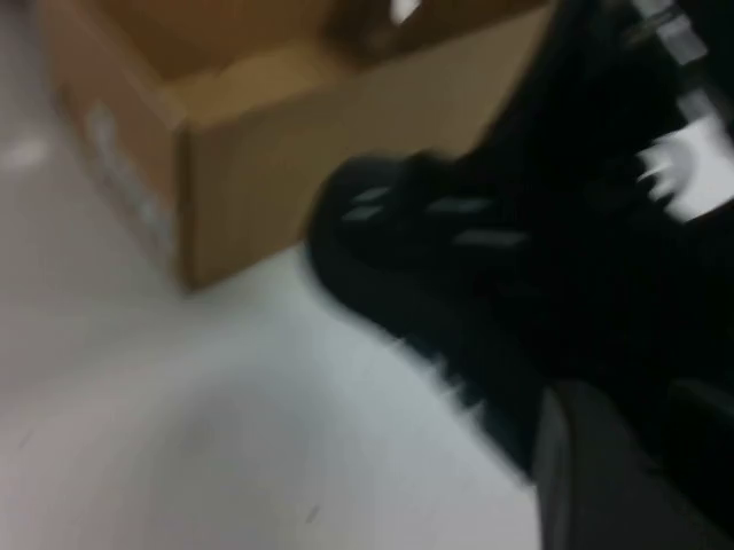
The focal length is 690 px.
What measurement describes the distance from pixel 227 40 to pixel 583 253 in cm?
43.1

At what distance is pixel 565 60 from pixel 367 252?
113 millimetres

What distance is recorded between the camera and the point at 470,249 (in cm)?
27.9

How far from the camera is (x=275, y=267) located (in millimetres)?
466

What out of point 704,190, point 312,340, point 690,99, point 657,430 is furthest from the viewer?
point 704,190

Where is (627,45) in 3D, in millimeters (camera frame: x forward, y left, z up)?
(224, -84, 78)

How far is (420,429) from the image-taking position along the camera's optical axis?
1.332 ft

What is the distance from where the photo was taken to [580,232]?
0.850 feet

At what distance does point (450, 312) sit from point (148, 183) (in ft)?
0.729

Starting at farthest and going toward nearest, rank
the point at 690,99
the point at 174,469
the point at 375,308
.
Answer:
the point at 174,469 → the point at 375,308 → the point at 690,99

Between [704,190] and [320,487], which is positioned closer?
[320,487]

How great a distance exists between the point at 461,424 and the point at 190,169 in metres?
0.211

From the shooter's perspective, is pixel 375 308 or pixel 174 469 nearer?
pixel 375 308

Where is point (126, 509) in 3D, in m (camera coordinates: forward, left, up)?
(0.360, 0.121, -0.113)

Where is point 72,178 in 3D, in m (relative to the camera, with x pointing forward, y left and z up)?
(0.493, 0.204, 0.079)

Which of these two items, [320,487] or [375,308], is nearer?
[375,308]

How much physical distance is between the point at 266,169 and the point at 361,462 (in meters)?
0.176

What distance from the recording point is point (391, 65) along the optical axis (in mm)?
411

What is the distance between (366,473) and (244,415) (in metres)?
0.077

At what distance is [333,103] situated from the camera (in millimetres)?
402

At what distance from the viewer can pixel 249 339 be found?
0.430 metres

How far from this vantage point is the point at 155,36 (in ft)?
1.774

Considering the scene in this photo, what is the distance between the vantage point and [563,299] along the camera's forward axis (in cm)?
25.8
